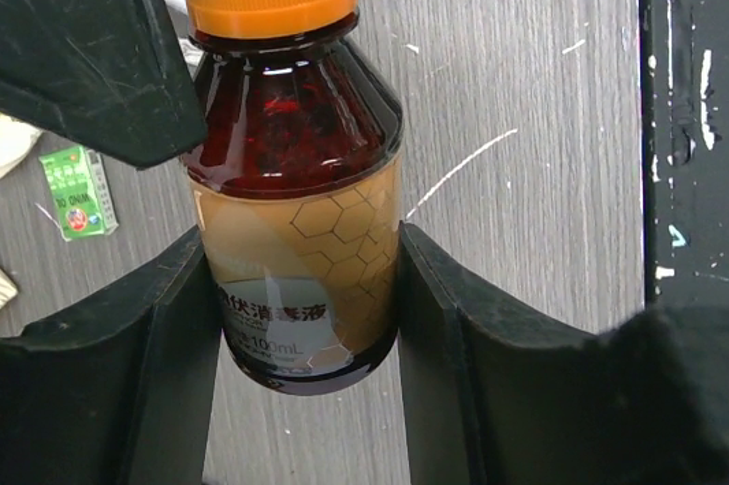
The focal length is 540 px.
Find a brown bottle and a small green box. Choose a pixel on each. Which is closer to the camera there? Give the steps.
Brown bottle: pixel (294, 171), depth: about 9.1 cm
Small green box: pixel (73, 171), depth: about 34.0 cm
Compare the depths: 9.1 < 34.0
Closer to the camera: brown bottle
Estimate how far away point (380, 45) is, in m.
0.304
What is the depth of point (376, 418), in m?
0.342
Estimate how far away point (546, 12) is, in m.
0.282
